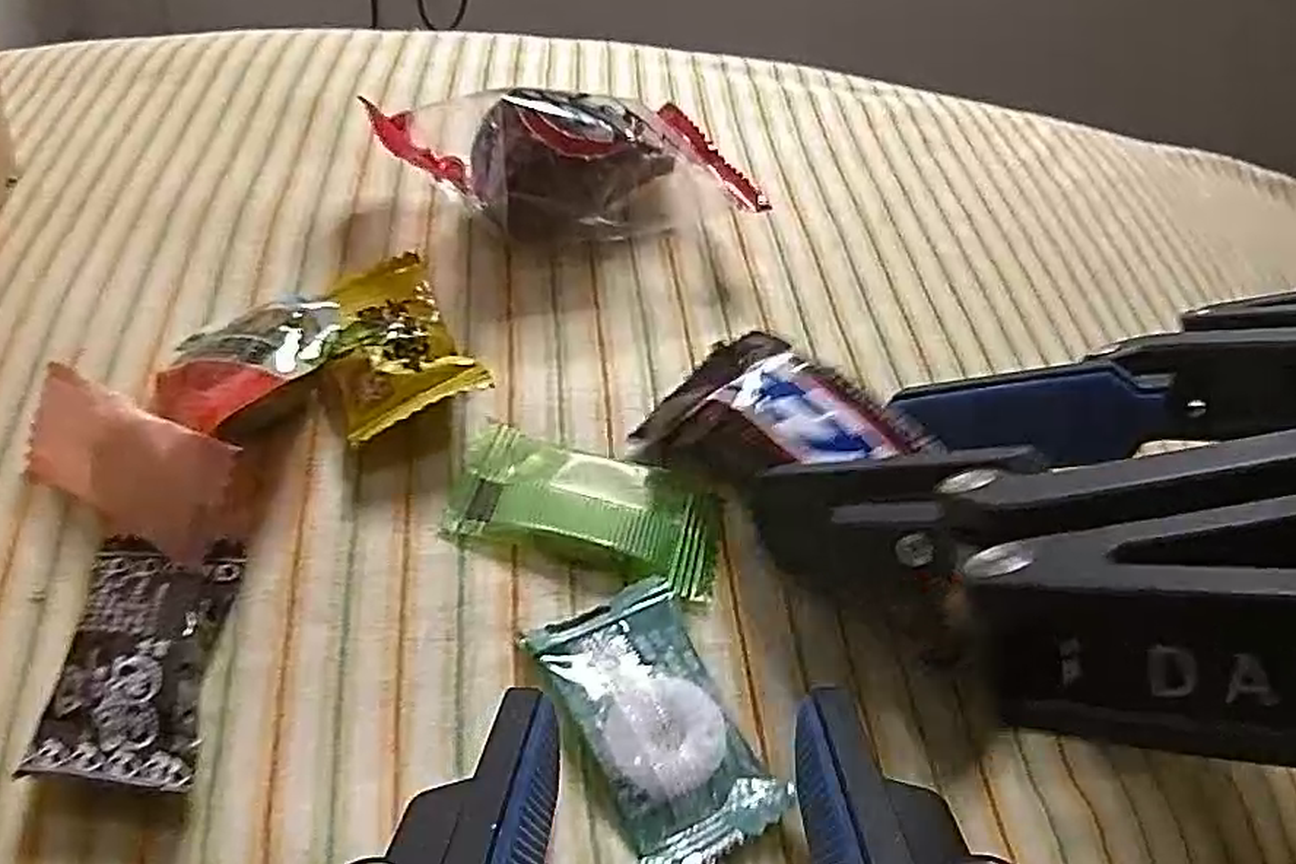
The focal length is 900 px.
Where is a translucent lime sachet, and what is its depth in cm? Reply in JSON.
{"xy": [580, 514], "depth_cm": 15.2}
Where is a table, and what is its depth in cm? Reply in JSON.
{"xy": [1061, 273], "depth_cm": 24.1}
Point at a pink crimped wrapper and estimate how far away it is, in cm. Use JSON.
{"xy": [126, 454], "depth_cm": 13.2}
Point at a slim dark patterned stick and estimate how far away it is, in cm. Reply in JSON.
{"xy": [133, 664], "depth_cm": 11.3}
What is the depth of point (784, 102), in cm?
26.6
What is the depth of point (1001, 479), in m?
0.11
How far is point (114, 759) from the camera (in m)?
0.10
